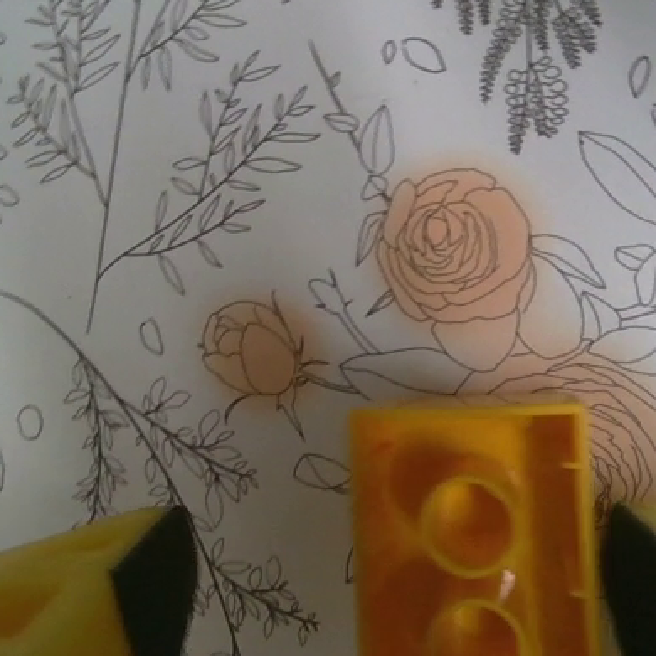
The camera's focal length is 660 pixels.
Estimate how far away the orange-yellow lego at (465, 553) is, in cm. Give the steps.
Real span ≈ 3.2 cm
Endpoints: (358, 557), (595, 550)
Span in the image = √((595 − 358)² + (557 − 550)²) = 237 px
Depth = focal length × real span ÷ span in the image = 660 × 3.2 ÷ 237 = 8.9 cm
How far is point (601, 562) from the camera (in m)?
0.09
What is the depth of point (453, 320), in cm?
11.0
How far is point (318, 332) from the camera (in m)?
0.12
